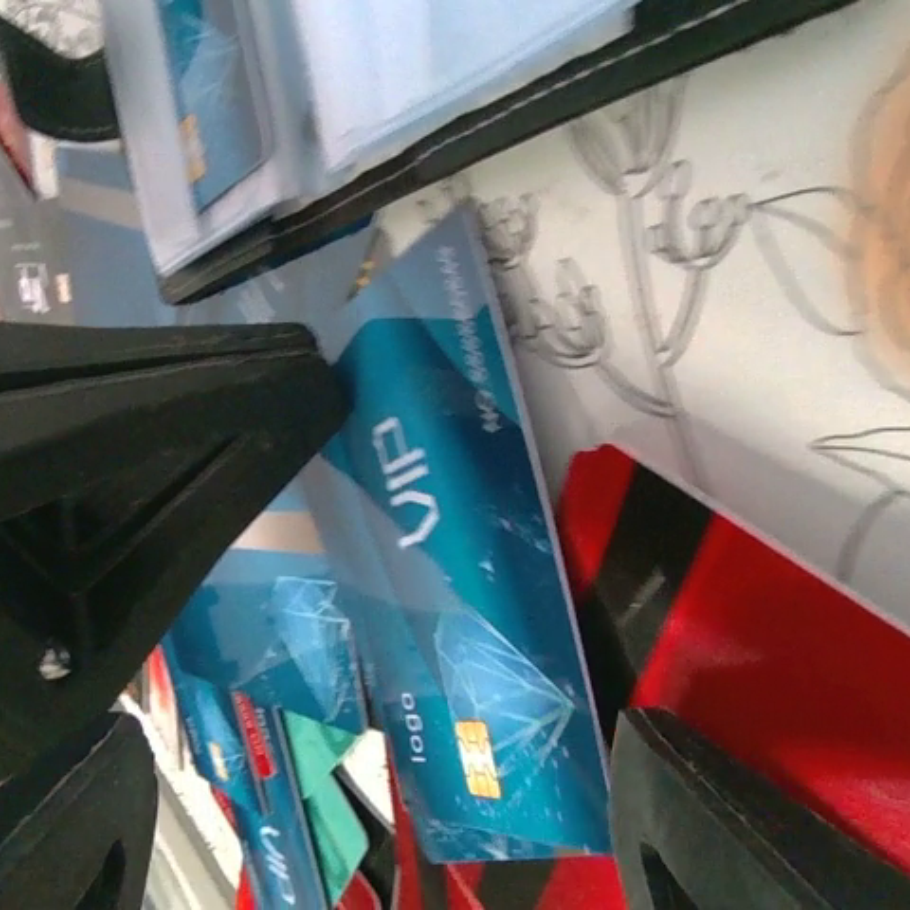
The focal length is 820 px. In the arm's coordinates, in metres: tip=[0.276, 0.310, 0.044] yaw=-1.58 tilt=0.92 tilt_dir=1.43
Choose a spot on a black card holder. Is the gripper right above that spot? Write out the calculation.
Black card holder: at (564, 95)
Spot straight below the gripper: (538, 677)
Offset right in the image ≈ -0.003 m
Offset up in the image ≈ 0.072 m
Image right, in the arm's axes = (cos(yaw), sin(yaw)) = (cos(-1.58), sin(-1.58)) = (-0.009, -1.000)
Image up, in the arm's axes = (-sin(yaw), cos(yaw)) = (1.000, -0.009)
Move = offset right × image right + offset up × image up = -0.003 × (-0.009, -1.000) + 0.072 × (1.000, -0.009) = (0.072, 0.002) m
New position = tip + move = (0.276, 0.310) + (0.072, 0.002) = (0.348, 0.312) m
Distance to move = √(0.072² + 0.002²) = 0.072 m
Lined up (within 0.02 m)? 0.072 ≥ 0.02, so no
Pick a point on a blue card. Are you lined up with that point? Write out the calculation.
Blue card: at (239, 141)
Spot straight below the gripper: (538, 677)
Offset right in the image ≈ -0.065 m
Offset up in the image ≈ 0.069 m
Image right, in the arm's axes = (cos(yaw), sin(yaw)) = (cos(-1.58), sin(-1.58)) = (-0.009, -1.000)
Image up, in the arm's axes = (-sin(yaw), cos(yaw)) = (1.000, -0.009)
Move = offset right × image right + offset up × image up = -0.065 × (-0.009, -1.000) + 0.069 × (1.000, -0.009) = (0.070, 0.064) m
New position = tip + move = (0.276, 0.310) + (0.070, 0.064) = (0.346, 0.374) m
Distance to move = √(0.070² + 0.064²) = 0.095 m
Lined up (within 0.02 m)? 0.095 ≥ 0.02, so no
